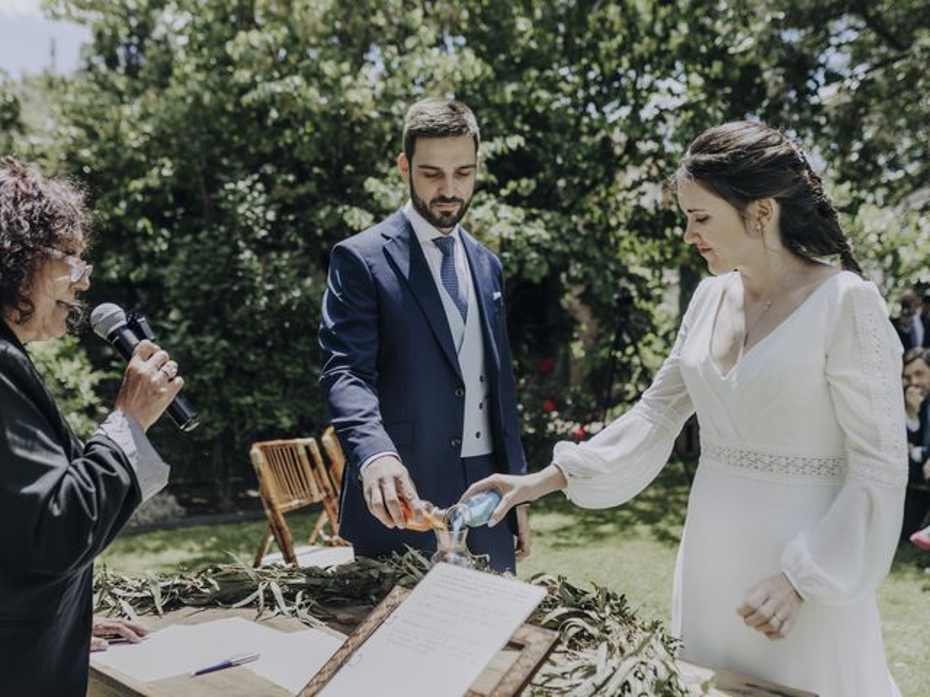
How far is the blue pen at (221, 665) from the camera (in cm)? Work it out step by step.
Edges: (192, 672), (259, 656)
Physical size across the view ≈ 14.4 cm
Size in the image = √((259 - 192)² + (672 - 656)²) = 69 px
Focal length ≈ 880 px
Distance = focal length · physical size / size in the image = 880 · 14.4 / 69 = 183.7 cm
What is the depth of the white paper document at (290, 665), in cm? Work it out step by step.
Edges: (247, 666), (343, 638)
Physical size across the view ≈ 21.3 cm
Size in the image = √((343 - 247)² + (666 - 638)²) = 100 px
Distance = focal length · physical size / size in the image = 880 · 21.3 / 100 = 187.4 cm
